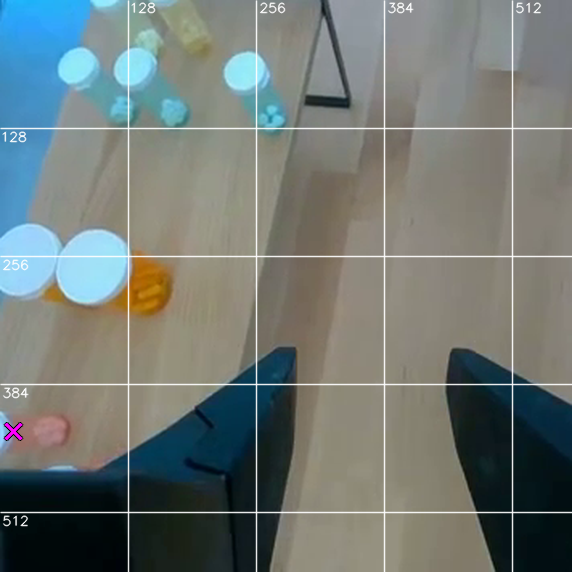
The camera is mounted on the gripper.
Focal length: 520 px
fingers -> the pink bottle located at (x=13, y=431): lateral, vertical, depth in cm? Left: 19.8 cm, then down: 13.1 cm, then forward: 16.5 cm.
